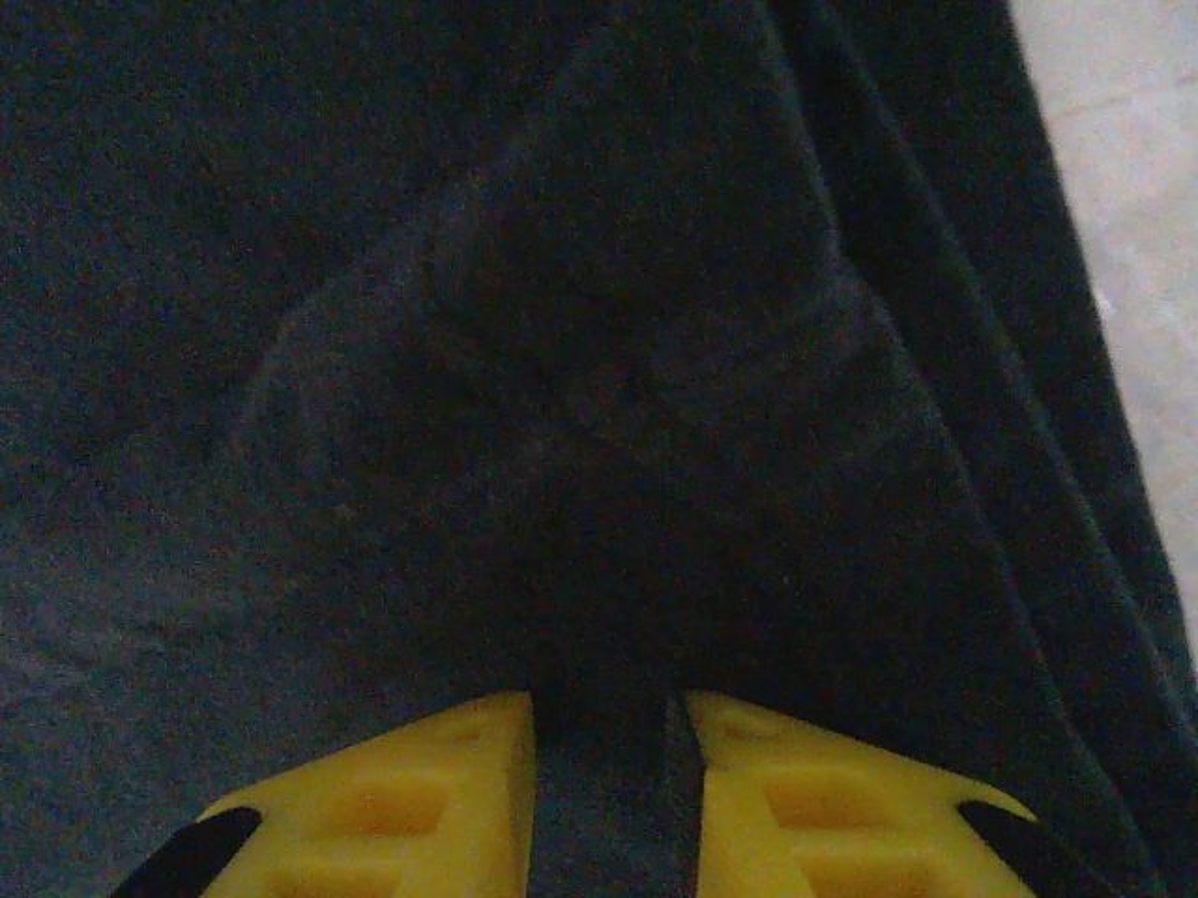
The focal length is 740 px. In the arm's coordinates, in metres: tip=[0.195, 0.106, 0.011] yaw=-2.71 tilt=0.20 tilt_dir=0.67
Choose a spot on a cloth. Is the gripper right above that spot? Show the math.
Cloth: at (605, 356)
Where the gripper would land: (603, 724)
Offset right in the picture ~ -0.001 m
Offset up in the picture ~ 0.047 m
Picture right, in the arm's axes = (cos(yaw), sin(yaw)) = (cos(-2.71), sin(-2.71)) = (-0.908, -0.418)
Picture up, in the arm's axes = (-sin(yaw), cos(yaw)) = (0.418, -0.908)
Move = offset right * picture right + offset up * picture up = -0.001 * (-0.908, -0.418) + 0.047 * (0.418, -0.908) = (0.021, -0.042) m
New position = tip + move = (0.195, 0.106) + (0.021, -0.042) = (0.216, 0.064) m
Distance to move = sqrt(0.021**2 + (-0.042)**2) = 0.047 m
Lined up (within 0.02 m)? 0.047 >= 0.02, so no
